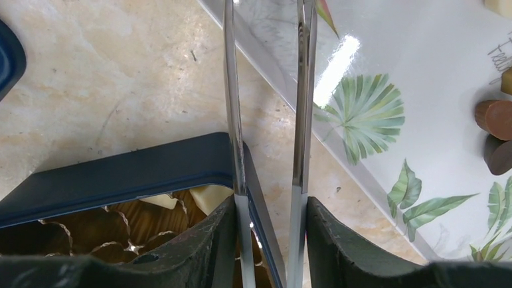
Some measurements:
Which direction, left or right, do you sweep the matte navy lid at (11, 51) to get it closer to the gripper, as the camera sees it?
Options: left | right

right

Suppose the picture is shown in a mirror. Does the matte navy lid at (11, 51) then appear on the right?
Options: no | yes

yes

